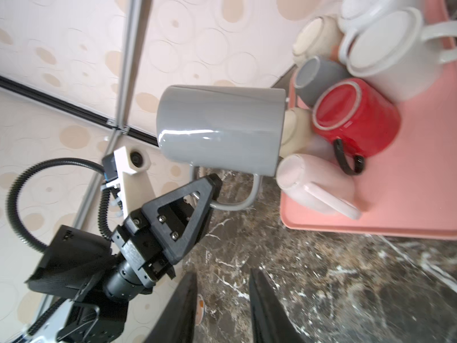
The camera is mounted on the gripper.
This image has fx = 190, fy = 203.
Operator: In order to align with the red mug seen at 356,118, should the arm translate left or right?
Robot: right
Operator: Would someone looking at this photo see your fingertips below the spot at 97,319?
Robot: no
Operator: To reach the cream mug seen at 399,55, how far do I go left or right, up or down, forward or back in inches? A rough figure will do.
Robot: right: 8 inches, up: 4 inches, forward: 8 inches
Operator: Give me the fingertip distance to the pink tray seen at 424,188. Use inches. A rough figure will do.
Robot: about 11 inches
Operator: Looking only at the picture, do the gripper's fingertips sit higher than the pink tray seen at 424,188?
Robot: no
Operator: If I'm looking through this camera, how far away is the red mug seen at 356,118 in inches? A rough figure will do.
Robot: about 10 inches
